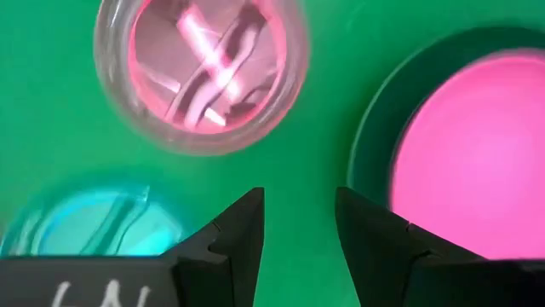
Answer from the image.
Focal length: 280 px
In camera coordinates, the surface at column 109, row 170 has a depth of 0.241 metres.
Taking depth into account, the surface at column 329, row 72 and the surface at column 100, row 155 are 0.216 metres apart.
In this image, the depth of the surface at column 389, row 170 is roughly 0.217 metres.
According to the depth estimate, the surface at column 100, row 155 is 0.239 metres from the camera.
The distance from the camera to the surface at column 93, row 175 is 0.240 metres.
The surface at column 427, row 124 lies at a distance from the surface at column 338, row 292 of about 0.177 metres.
